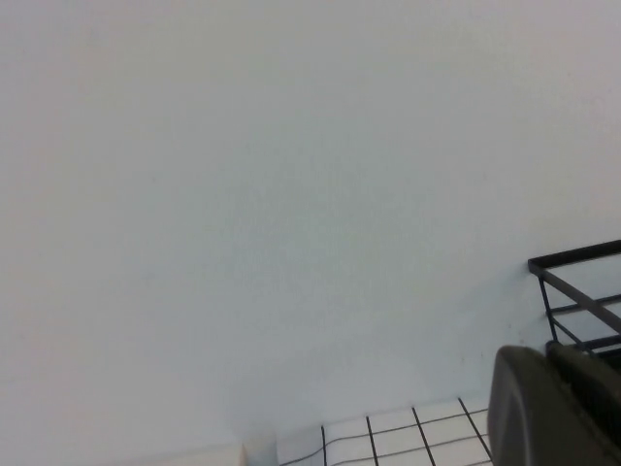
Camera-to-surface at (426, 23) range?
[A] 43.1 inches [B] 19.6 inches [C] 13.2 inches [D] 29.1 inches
B

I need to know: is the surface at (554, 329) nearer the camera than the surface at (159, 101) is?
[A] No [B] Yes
A

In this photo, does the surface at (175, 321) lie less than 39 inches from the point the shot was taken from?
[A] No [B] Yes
B

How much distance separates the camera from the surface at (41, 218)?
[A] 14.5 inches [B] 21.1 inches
B

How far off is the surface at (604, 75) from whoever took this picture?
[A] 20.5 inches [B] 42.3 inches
A

